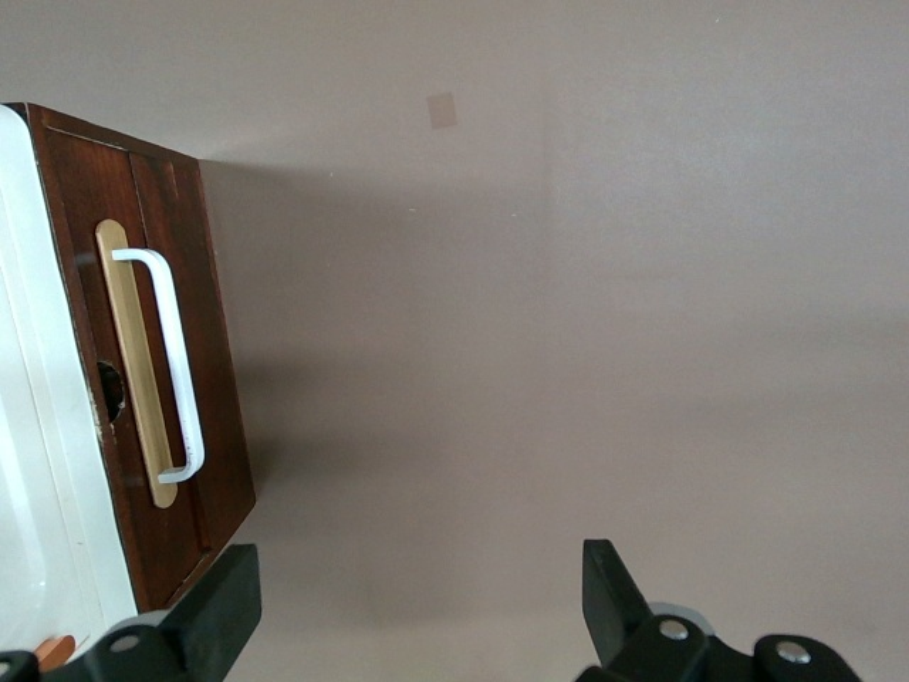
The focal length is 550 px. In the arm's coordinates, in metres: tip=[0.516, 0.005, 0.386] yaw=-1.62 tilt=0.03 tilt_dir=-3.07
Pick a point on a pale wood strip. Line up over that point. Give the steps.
Pale wood strip: pixel (131, 374)
Where the gripper would land: (442, 327)
Error right in the picture ~ -0.212 m
Error up in the picture ~ -0.004 m
Picture right, in the arm's axes = (cos(yaw), sin(yaw)) = (cos(-1.62), sin(-1.62)) = (-0.049, -0.999)
Picture up, in the arm's axes = (-sin(yaw), cos(yaw)) = (0.999, -0.049)
Move = error right * picture right + error up * picture up = -0.212 * (-0.049, -0.999) + (-0.004) * (0.999, -0.049) = (0.006, 0.212) m
New position = tip + move = (0.516, 0.005) + (0.006, 0.212) = (0.522, 0.217) m
Length of the move = sqrt(0.006**2 + 0.212**2) = 0.212 m
Lined up before the move (within 0.02 m)? 0.212 >= 0.02, so no
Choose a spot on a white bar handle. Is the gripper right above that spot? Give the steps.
White bar handle: pixel (175, 360)
Where the gripper would land: (442, 327)
Error right in the picture ~ -0.185 m
Error up in the picture ~ 0.003 m
Picture right, in the arm's axes = (cos(yaw), sin(yaw)) = (cos(-1.62), sin(-1.62)) = (-0.049, -0.999)
Picture up, in the arm's axes = (-sin(yaw), cos(yaw)) = (0.999, -0.049)
Move = error right * picture right + error up * picture up = -0.185 * (-0.049, -0.999) + 0.003 * (0.999, -0.049) = (0.012, 0.185) m
New position = tip + move = (0.516, 0.005) + (0.012, 0.185) = (0.528, 0.190) m
Length of the move = sqrt(0.012**2 + 0.185**2) = 0.185 m
Lined up (within 0.02 m)? 0.185 >= 0.02, so no
